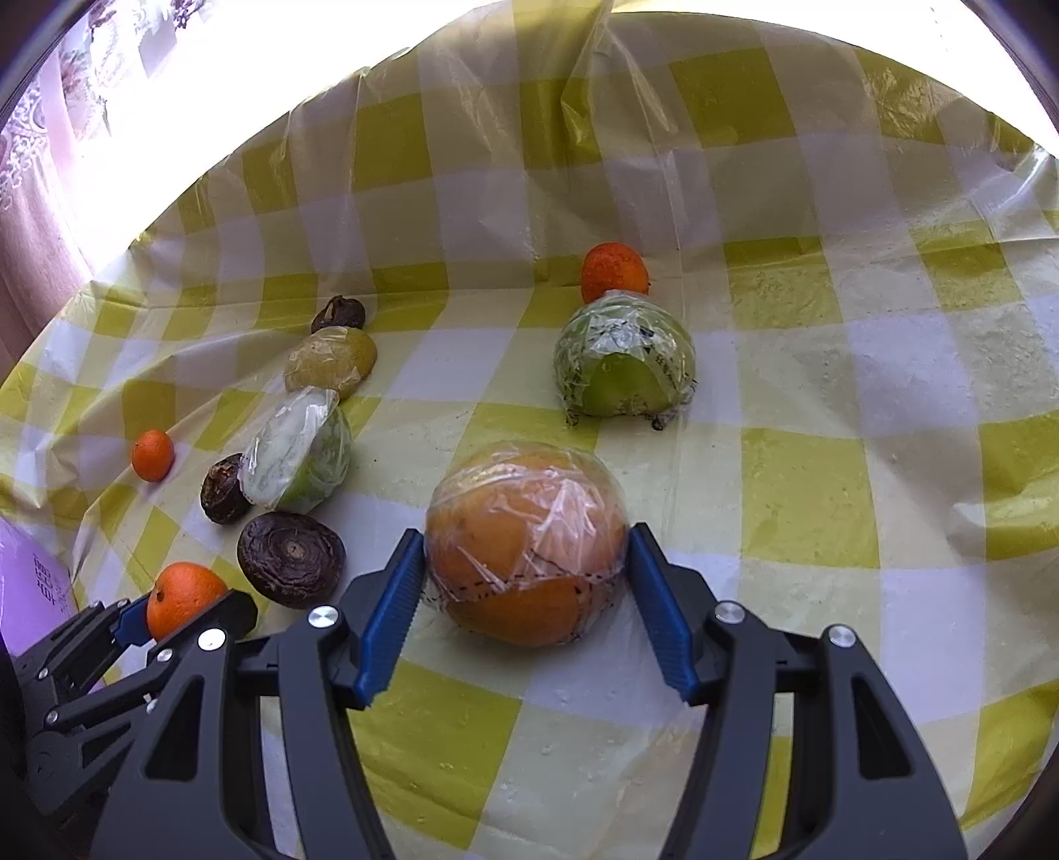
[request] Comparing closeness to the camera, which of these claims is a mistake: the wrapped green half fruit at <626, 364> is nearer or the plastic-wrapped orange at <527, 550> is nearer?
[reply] the wrapped green half fruit is nearer
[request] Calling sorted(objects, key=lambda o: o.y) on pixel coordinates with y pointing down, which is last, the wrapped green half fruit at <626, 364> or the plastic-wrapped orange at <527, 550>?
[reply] the plastic-wrapped orange
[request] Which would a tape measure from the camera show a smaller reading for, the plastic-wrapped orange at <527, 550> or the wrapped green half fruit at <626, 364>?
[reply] the plastic-wrapped orange
